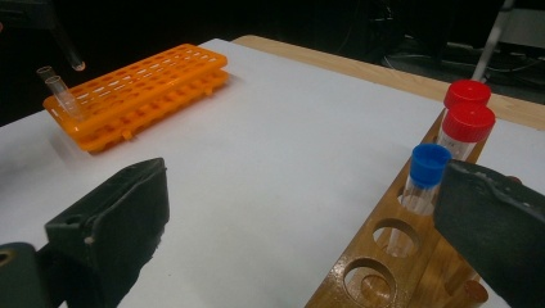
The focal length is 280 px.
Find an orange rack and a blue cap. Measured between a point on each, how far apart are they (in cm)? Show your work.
Orange rack: pixel (125, 99), depth ≈ 36.6 cm
Blue cap: pixel (432, 157), depth ≈ 13.1 cm
Gap in the image plane ≈ 27.8 cm
Depth gap = 36.6 - 13.1 = 23.5 cm
Distance = sqrt(gap in the image plane^2 + depth gap^2) = sqrt(27.8^2 + 23.5^2) = 36.4 cm
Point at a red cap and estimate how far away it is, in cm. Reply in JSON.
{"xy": [469, 118], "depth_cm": 13.8}
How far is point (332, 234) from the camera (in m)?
0.24
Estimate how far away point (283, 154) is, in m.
0.33
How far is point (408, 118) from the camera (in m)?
0.35
